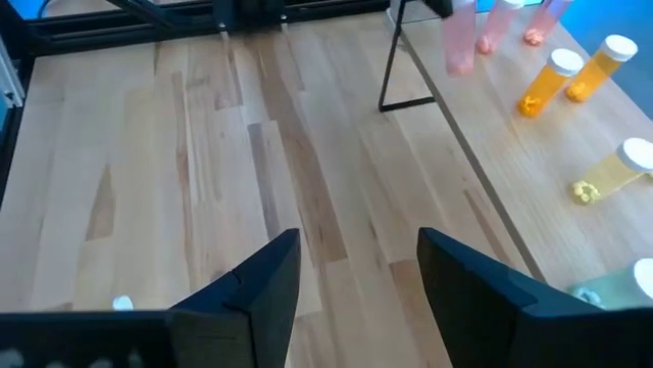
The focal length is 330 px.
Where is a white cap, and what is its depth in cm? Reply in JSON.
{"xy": [636, 148], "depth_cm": 23.4}
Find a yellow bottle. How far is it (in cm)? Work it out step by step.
Pixel: (617, 50)
Opposite edges: (590, 59), (608, 77)
Apparent span = √((608 − 590)² + (77 − 59)²) = 25 px
True span ≈ 2.4 cm
Distance = focal length × true span ÷ apparent span = 330 × 2.4 ÷ 25 = 31.7 cm
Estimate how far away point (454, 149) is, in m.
0.484
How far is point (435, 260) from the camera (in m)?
0.091
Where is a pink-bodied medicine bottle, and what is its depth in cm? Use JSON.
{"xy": [491, 41], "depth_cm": 37.2}
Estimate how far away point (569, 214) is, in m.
0.277
